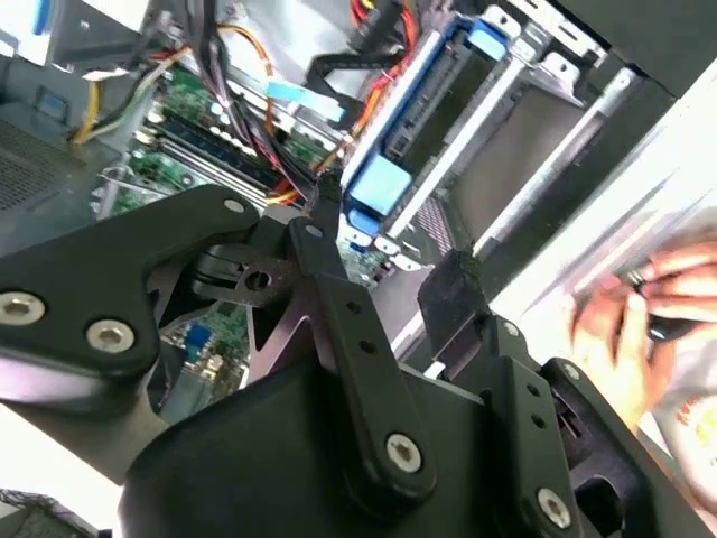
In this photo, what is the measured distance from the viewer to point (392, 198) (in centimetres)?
23.4

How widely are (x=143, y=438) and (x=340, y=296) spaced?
4.1 centimetres

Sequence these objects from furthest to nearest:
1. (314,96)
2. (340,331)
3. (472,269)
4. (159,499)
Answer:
1. (314,96)
2. (472,269)
3. (340,331)
4. (159,499)

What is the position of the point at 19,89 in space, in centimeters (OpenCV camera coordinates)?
(-27.2, -14.4, 35.5)

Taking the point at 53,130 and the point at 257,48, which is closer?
the point at 257,48

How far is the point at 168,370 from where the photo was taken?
406mm

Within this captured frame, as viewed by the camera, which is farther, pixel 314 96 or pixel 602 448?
pixel 314 96

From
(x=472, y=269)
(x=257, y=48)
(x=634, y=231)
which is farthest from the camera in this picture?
(x=634, y=231)

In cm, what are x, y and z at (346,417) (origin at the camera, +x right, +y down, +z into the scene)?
(-0.1, 2.3, 6.7)

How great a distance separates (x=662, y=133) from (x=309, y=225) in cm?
38.0

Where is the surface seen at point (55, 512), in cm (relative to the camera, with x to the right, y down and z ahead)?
(-129.9, 106.1, 189.6)

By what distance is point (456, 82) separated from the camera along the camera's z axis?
209mm

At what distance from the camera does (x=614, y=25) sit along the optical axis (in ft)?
0.587

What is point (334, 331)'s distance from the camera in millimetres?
79

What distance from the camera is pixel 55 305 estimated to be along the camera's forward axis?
0.062 m

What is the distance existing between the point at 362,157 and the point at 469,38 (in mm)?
75

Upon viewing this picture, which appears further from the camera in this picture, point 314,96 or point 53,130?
point 53,130

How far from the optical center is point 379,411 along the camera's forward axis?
0.067 metres

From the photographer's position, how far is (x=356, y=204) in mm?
243

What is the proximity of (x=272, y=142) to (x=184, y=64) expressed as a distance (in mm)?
109

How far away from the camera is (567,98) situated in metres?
0.243

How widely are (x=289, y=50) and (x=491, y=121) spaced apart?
0.169 metres
